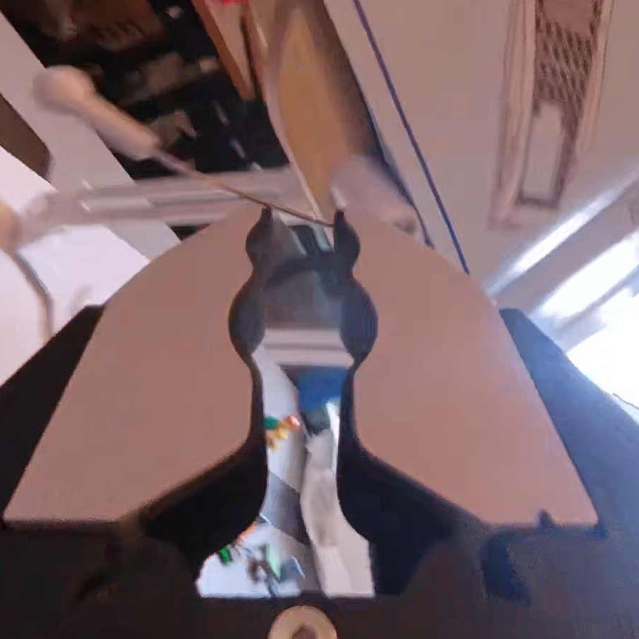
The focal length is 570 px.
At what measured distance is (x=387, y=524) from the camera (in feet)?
0.245

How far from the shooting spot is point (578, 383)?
8.4 cm

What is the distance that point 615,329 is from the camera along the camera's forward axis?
0.687 meters

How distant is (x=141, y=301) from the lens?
9.5 centimetres

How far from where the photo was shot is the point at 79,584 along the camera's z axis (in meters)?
0.061

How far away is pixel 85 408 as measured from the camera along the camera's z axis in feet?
0.255

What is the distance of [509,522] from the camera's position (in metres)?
0.068

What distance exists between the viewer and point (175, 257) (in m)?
0.105
